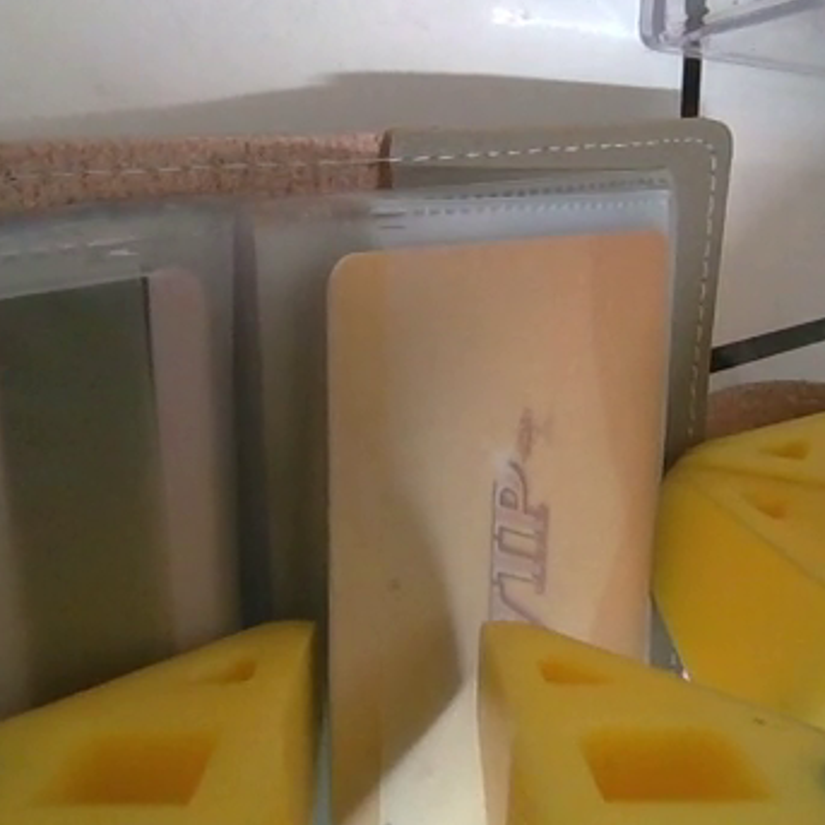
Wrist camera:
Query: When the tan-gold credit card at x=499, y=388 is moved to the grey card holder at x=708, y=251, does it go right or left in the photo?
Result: right
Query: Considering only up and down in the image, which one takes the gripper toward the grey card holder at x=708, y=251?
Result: up
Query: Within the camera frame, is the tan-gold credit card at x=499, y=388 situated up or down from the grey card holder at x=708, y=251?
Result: down
